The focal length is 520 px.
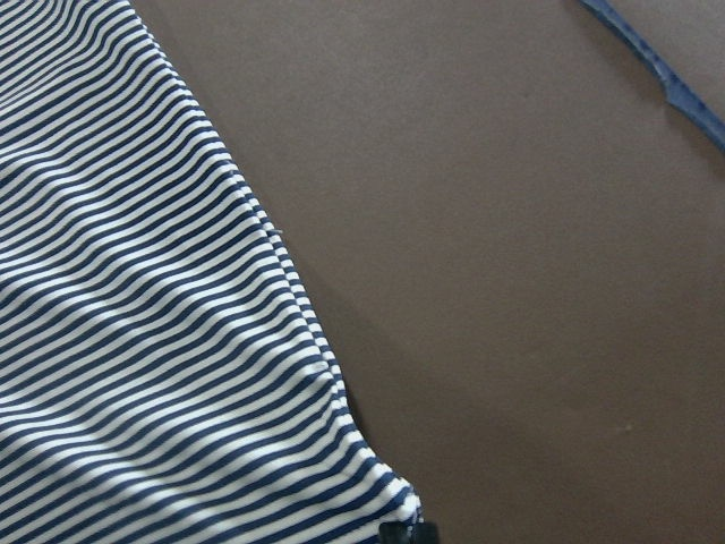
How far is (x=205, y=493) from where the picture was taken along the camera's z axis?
7.11 inches

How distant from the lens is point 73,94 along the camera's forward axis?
241 millimetres

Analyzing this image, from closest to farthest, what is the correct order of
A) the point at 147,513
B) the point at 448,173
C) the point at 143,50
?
the point at 147,513 < the point at 448,173 < the point at 143,50

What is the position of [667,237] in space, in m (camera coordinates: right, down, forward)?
(0.109, -0.012, 0.188)

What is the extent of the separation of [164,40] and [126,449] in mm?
184

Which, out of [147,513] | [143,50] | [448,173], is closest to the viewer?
[147,513]

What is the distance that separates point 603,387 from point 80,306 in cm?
20.1

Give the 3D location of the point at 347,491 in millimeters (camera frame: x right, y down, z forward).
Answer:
(-6, 73, 173)

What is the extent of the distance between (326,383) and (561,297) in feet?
0.295

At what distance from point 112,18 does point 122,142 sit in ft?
0.200

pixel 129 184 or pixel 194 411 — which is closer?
pixel 194 411

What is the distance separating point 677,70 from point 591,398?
12.9 cm

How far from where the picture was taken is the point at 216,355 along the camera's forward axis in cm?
19.7

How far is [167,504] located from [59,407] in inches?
2.47

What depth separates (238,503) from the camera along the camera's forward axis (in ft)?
0.583

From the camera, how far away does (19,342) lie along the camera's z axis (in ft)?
0.700

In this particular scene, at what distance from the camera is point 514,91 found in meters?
0.210

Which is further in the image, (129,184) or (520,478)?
(129,184)

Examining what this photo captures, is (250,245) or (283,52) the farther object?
(283,52)

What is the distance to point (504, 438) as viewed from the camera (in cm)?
18.4

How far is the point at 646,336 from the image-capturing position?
182 millimetres

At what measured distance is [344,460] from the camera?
0.570 ft

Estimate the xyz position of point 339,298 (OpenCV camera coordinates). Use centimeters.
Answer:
(-1.0, 1.1, 20.5)
